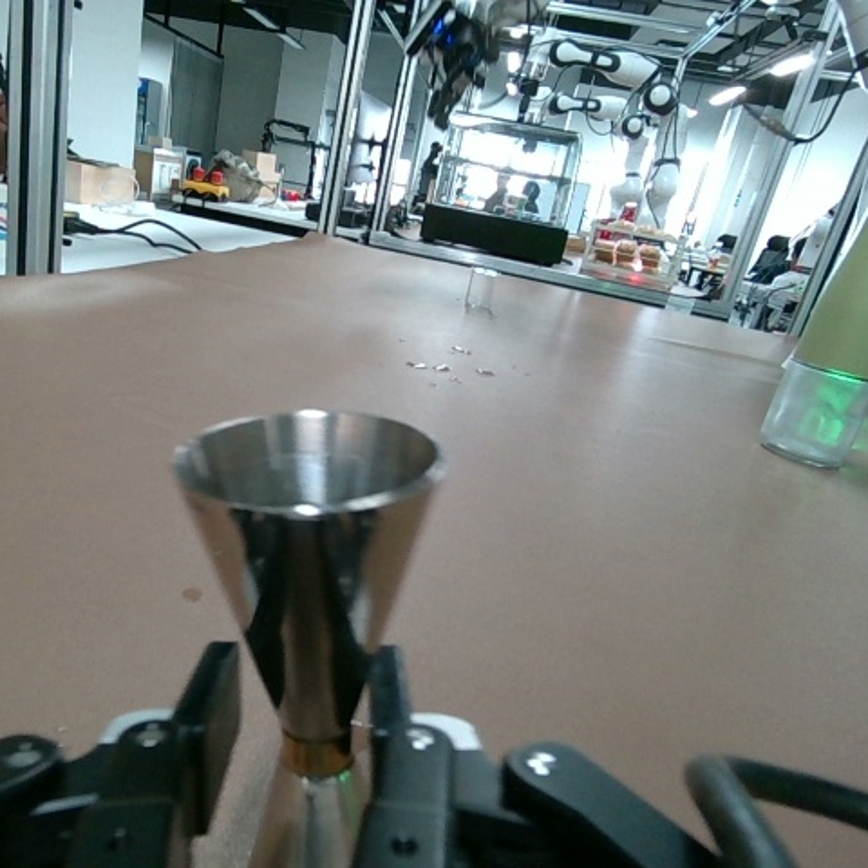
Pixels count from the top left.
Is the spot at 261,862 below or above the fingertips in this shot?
Below.
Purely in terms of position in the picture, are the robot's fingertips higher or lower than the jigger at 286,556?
Lower.
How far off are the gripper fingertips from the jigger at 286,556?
70 millimeters.
